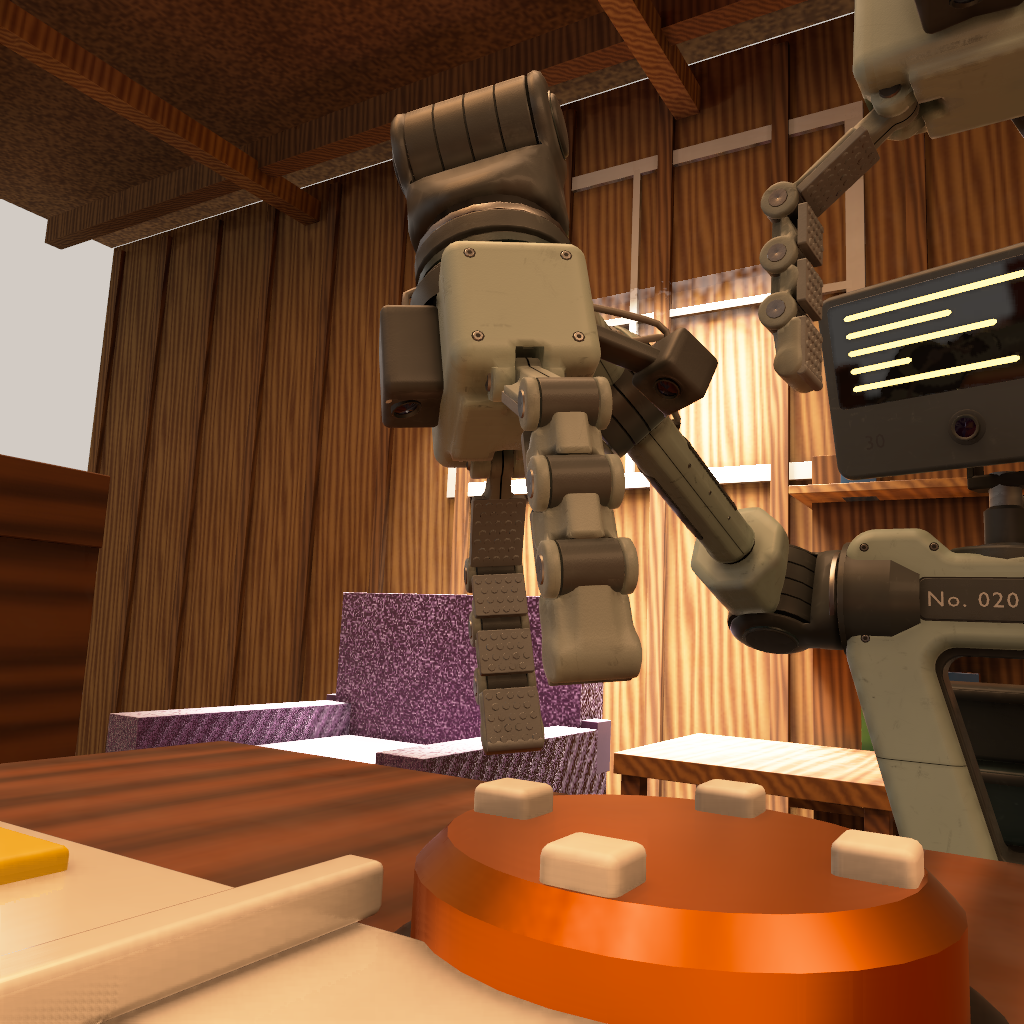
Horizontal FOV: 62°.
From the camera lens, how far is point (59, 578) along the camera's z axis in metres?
0.88

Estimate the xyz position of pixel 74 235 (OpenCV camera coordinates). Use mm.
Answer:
(-2462, -1556, 4755)

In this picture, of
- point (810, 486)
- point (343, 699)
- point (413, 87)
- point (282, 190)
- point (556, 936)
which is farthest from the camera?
point (282, 190)

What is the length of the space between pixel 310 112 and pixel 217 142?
52.7 cm

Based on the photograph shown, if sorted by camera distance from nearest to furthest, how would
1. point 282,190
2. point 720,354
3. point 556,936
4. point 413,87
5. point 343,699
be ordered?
point 556,936
point 343,699
point 720,354
point 413,87
point 282,190

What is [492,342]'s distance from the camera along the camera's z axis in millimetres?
276

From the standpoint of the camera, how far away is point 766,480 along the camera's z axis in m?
2.92

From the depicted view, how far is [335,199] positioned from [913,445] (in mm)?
3947

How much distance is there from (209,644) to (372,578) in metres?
1.12

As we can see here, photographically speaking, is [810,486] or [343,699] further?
[343,699]

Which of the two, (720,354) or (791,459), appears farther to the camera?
(720,354)

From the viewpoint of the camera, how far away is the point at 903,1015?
0.405 ft

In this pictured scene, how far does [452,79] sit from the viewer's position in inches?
134.10

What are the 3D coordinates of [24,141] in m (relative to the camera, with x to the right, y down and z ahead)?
(-2.554, -1.941, 4.427)

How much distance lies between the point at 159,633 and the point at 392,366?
462.3 centimetres

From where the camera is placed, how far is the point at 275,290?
4407mm

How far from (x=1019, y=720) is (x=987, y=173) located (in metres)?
2.40

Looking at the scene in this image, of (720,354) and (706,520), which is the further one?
(720,354)

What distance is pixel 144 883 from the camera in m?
0.17

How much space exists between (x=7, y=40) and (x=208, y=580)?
2443 millimetres

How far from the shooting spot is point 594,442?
0.23 m

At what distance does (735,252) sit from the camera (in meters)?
3.12

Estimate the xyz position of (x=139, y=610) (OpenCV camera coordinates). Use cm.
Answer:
(-202.8, 53.6, 459.9)
